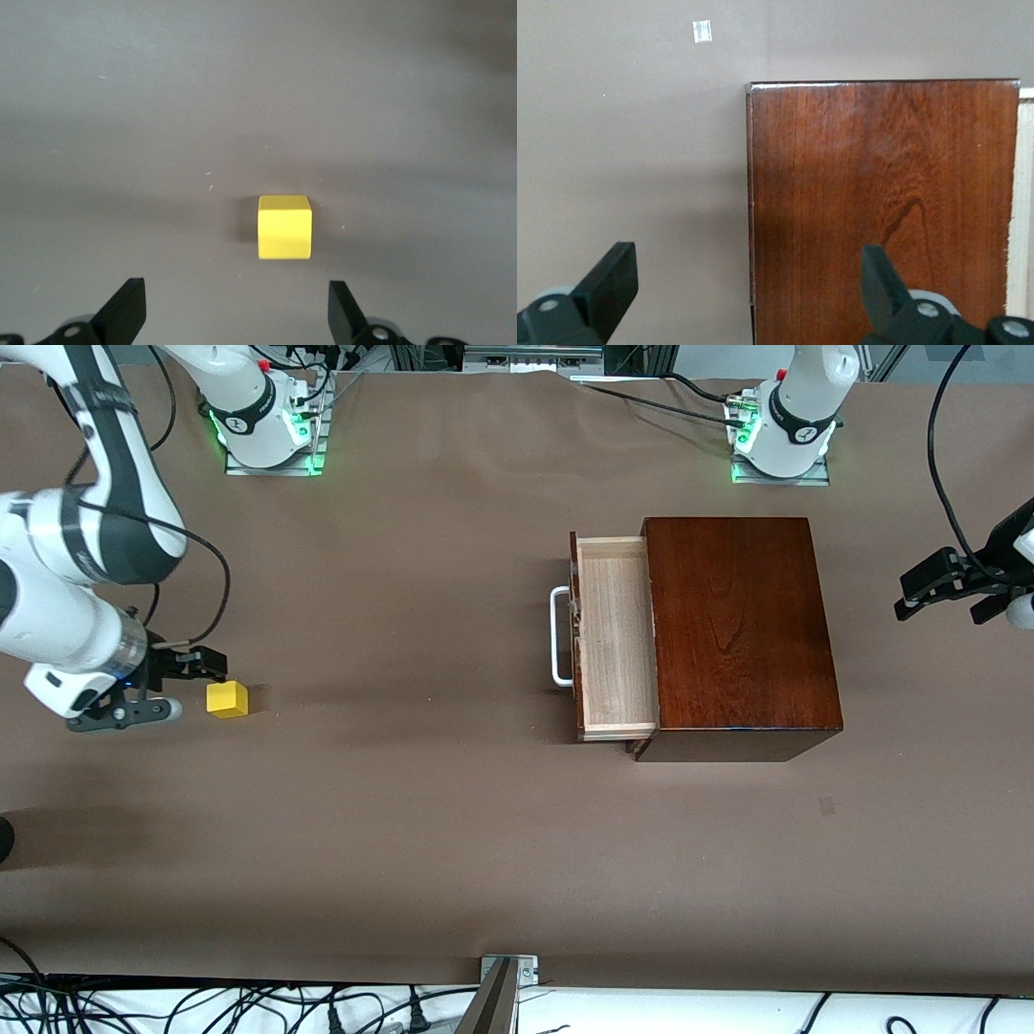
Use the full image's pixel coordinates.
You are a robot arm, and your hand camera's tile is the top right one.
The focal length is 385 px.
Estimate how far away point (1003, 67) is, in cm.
57.1
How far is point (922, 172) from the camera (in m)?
0.365
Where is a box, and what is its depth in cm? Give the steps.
Pixel: (879, 218)
Opposite edges: (749, 225), (1010, 221)
Apparent span = sqrt((1010 - 749)**2 + (225 - 221)**2) = 261 px
True span ~ 25.7 cm
Depth = focal length * true span / apparent span = 385 * 25.7 / 261 = 37.9 cm
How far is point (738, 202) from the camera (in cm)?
57.3
